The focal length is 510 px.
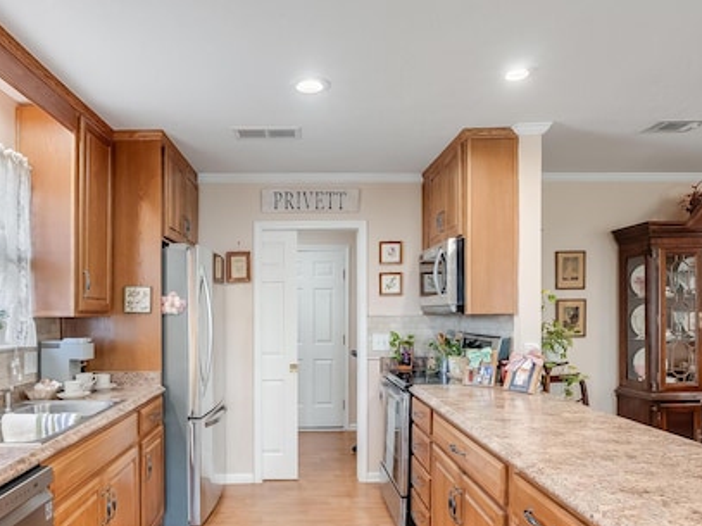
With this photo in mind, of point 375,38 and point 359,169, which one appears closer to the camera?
point 375,38

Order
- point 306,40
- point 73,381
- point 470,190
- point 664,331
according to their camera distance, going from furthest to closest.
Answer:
point 664,331, point 470,190, point 73,381, point 306,40

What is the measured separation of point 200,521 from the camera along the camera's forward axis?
3022 mm

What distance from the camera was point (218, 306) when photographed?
3990mm

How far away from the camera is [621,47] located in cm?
226

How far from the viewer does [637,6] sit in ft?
6.44

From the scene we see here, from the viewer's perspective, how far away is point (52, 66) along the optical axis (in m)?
2.23

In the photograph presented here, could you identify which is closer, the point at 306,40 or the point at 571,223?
the point at 306,40

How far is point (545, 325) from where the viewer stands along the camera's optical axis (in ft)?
13.4

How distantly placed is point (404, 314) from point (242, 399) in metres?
1.47

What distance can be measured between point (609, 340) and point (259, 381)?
2828 mm

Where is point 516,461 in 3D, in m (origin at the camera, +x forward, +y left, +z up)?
(1.62, -0.51, -0.63)

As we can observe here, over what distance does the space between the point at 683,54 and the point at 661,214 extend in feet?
7.92

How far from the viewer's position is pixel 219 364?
3941mm

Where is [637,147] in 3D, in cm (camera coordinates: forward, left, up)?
(367, -189, 75)

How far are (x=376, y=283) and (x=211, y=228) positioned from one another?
1.40 m

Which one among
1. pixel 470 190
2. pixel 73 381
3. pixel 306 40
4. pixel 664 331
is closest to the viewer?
pixel 306 40

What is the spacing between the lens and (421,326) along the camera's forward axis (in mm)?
4107

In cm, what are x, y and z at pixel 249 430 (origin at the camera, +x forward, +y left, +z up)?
(397, 83, -136)

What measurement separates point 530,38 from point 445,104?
2.19ft

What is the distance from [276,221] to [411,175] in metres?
1.13

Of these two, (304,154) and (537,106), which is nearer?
(537,106)

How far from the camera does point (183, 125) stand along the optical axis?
2.96 meters
